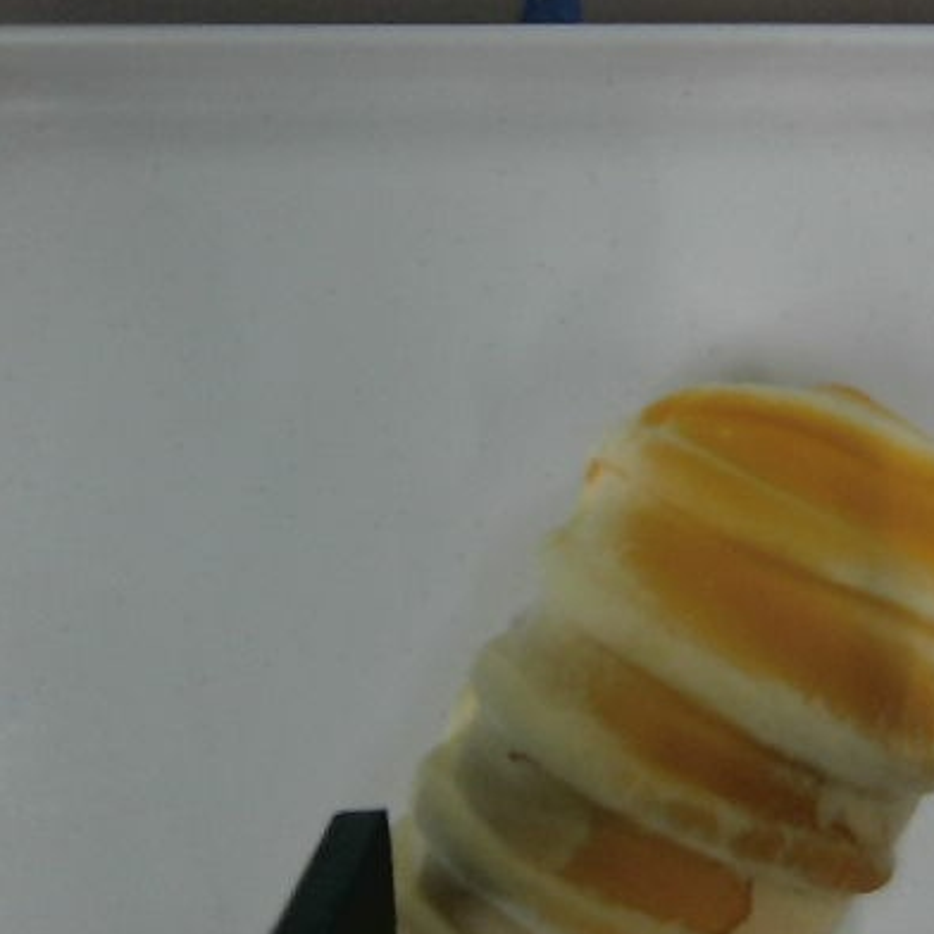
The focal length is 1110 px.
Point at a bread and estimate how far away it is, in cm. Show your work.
Pixel: (689, 758)
Opposite edges: (505, 633), (892, 849)
Apparent size = sqrt((892 - 505)**2 + (849 - 633)**2) = 443 px
True size ~ 6.1 cm
Depth = focal length * true size / apparent size = 1110 * 6.1 / 443 = 15.3 cm
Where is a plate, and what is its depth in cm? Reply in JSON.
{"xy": [277, 320], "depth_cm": 17.7}
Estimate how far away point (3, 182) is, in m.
0.174
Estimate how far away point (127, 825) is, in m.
0.183
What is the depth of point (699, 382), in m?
0.179
